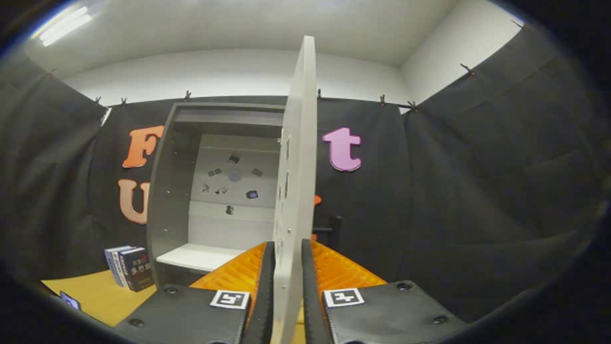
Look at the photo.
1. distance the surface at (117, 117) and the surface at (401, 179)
196 cm
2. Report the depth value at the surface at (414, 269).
94 cm
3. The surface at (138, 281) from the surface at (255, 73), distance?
279 cm
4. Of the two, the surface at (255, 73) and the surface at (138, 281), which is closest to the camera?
the surface at (138, 281)
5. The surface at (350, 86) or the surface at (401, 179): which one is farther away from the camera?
the surface at (350, 86)
